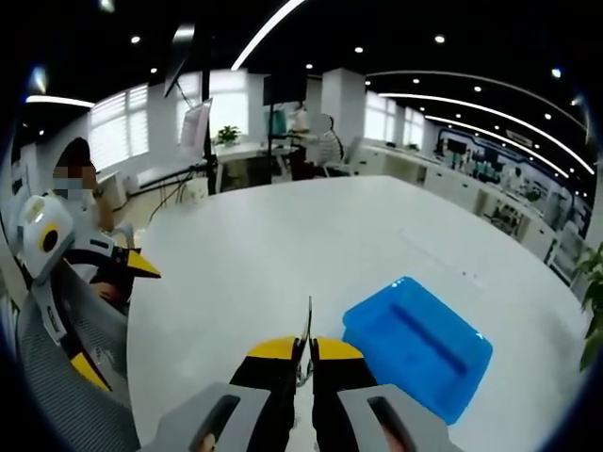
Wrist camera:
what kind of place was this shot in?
an open office or lab

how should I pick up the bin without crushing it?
pinch one rim, lift gently

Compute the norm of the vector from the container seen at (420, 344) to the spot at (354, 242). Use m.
0.248 meters

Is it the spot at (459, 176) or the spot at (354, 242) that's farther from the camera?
the spot at (459, 176)

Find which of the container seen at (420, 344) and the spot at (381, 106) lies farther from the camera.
the spot at (381, 106)

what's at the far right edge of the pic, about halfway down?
a leafy green plant

